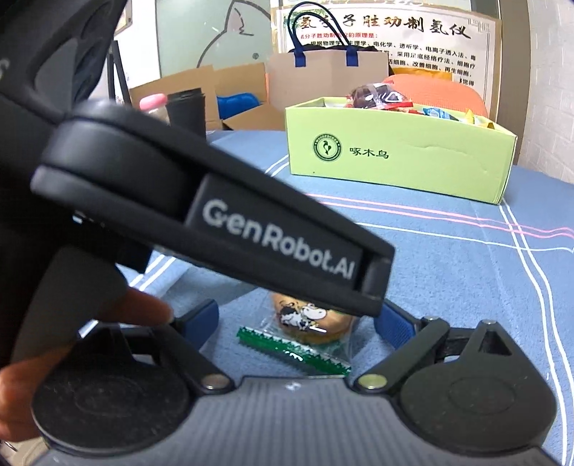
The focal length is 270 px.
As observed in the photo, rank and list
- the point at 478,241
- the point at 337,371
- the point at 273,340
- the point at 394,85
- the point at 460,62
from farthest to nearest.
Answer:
1. the point at 460,62
2. the point at 394,85
3. the point at 478,241
4. the point at 273,340
5. the point at 337,371

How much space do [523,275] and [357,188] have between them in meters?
0.20

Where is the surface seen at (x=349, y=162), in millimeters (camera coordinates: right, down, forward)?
(74, -85, 308)

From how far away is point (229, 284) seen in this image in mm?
187

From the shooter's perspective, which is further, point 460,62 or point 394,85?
point 460,62

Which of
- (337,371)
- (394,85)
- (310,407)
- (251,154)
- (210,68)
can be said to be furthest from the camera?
(394,85)

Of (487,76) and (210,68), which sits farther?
(487,76)

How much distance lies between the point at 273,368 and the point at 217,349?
35 millimetres

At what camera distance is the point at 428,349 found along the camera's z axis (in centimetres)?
6.8

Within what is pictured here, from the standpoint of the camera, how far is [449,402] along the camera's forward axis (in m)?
0.04

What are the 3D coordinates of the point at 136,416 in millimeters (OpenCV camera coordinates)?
(-31, 36, 38)

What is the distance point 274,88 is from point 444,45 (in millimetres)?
696

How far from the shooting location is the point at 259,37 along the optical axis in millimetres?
1039

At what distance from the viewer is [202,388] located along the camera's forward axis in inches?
2.06

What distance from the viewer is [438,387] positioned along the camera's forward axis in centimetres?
4.7

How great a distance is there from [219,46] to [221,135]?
3.178ft

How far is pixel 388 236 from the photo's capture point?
219mm

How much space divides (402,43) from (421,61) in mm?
103

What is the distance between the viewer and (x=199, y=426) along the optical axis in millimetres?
40

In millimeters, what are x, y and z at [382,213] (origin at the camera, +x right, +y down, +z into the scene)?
(94, -20, 251)

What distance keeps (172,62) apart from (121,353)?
69.20 inches

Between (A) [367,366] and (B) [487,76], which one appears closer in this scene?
(A) [367,366]

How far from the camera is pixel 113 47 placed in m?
0.56
